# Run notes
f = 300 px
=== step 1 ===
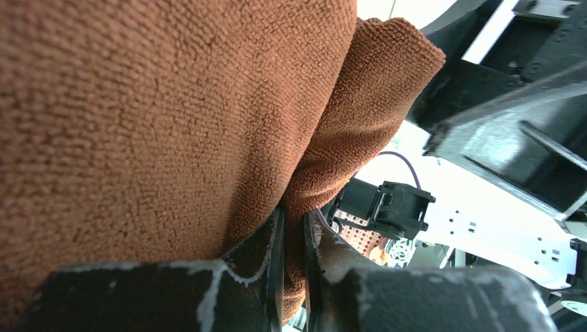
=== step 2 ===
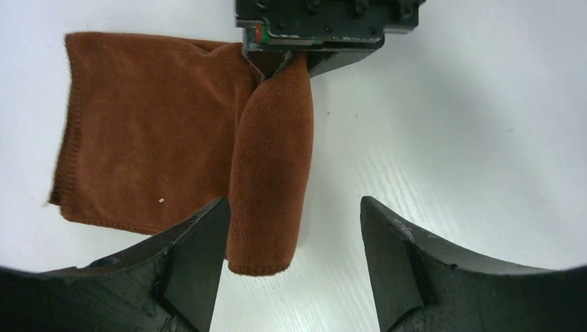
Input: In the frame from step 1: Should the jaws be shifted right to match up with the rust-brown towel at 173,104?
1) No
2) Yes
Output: 1
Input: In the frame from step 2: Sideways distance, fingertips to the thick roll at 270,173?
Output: left by 1.4 centimetres
